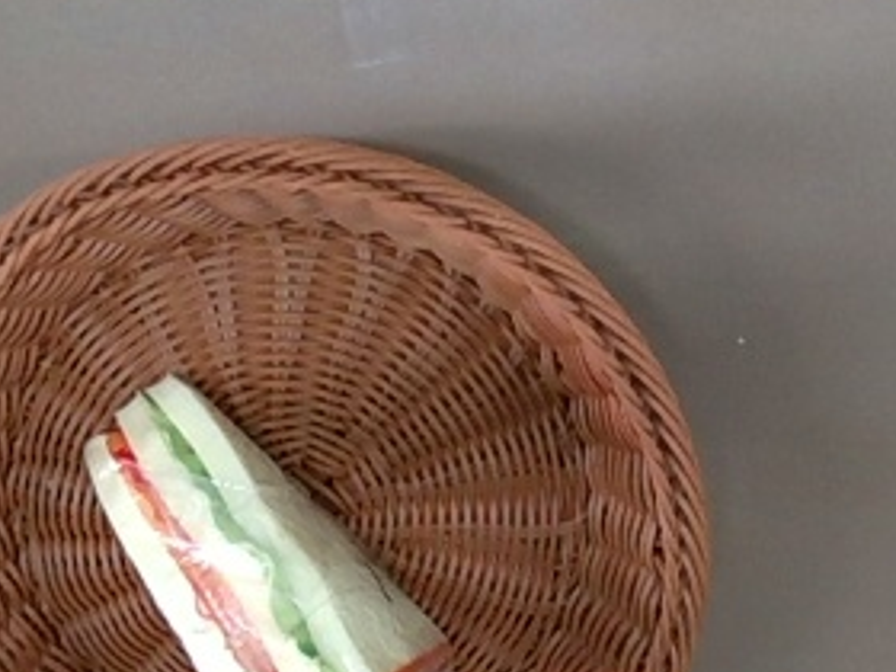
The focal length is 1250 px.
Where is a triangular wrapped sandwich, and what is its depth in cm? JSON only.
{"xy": [260, 590], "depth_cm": 38.7}
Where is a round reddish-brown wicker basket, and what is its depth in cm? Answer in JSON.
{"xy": [539, 331], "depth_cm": 42.9}
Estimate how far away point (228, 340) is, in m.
0.45
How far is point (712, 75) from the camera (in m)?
0.44
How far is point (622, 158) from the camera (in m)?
0.45
